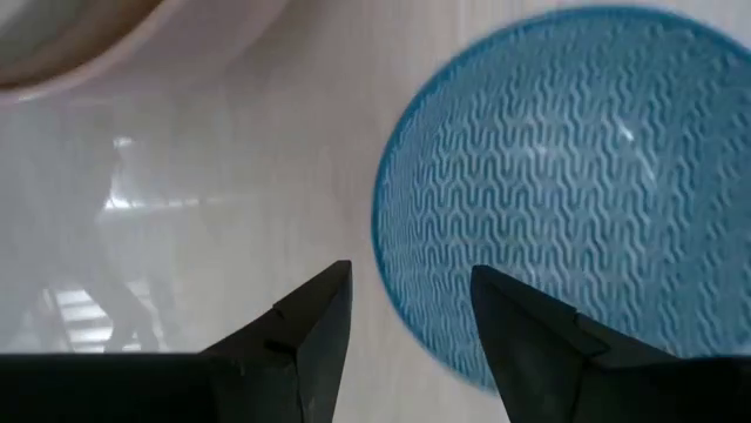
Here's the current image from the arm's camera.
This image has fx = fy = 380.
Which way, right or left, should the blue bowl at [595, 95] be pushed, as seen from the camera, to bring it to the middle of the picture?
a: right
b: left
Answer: b: left
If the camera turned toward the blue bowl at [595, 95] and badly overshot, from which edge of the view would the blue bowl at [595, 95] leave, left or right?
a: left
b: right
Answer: a: left
